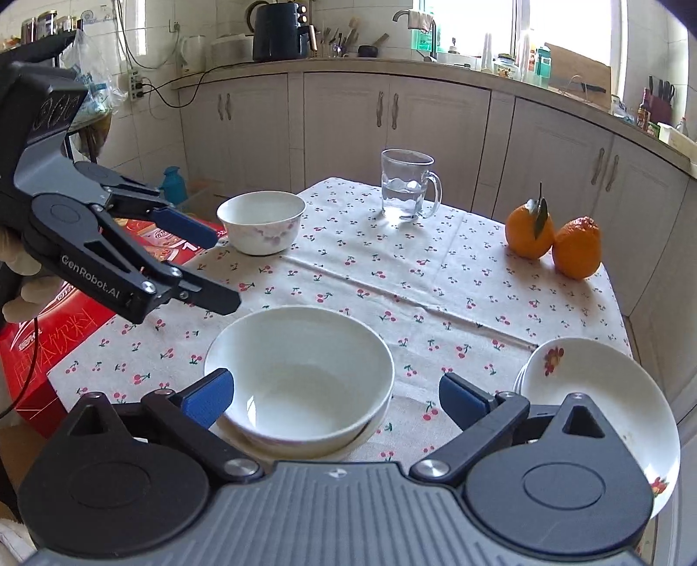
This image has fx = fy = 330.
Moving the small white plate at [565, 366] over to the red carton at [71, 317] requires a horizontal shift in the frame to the left.
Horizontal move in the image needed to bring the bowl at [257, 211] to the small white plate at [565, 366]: right.
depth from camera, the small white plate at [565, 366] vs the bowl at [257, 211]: closer
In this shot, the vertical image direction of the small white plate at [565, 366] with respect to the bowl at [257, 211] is down.
